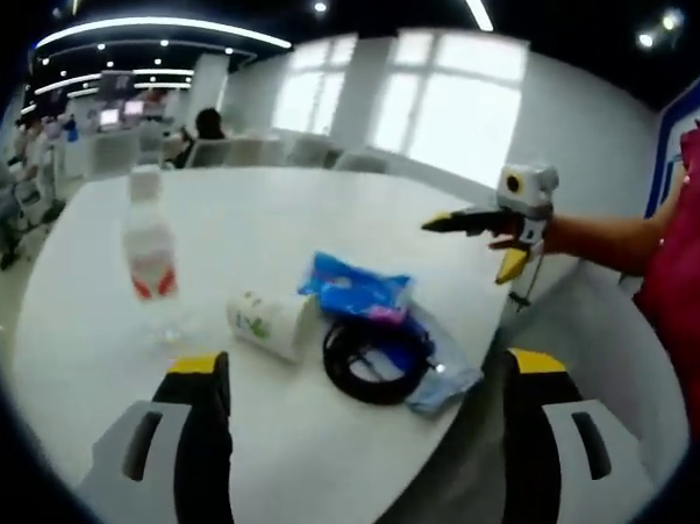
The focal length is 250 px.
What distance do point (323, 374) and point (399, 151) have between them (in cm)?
283.8

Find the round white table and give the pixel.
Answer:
[331, 466]

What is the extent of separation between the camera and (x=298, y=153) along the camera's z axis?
2547mm

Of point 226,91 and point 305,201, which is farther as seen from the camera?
point 226,91

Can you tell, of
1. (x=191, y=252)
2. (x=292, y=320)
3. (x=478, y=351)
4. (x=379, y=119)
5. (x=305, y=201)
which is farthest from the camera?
(x=379, y=119)

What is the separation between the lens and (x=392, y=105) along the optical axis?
8.247ft

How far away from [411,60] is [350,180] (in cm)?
227.8

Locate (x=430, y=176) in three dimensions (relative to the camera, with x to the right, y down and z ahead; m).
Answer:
(0.876, -0.937, 2.475)

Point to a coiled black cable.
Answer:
[372, 361]

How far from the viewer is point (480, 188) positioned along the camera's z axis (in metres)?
2.15

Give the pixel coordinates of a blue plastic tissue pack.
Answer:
(357, 289)

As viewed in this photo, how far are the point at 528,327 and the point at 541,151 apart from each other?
2325 mm

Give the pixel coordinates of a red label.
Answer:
(149, 263)

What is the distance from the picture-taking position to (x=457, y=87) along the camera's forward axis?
1.97 meters

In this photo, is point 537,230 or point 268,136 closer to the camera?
point 537,230

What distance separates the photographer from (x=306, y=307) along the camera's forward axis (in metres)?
0.23

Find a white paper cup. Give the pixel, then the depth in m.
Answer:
(269,323), 0.214 m

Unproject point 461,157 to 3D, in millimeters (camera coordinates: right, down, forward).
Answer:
(1143, -1081, 2205)

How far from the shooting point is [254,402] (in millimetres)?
184

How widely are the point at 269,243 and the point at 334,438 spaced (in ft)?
1.20

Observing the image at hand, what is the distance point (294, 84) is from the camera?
11.115ft

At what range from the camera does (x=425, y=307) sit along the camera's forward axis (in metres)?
0.38
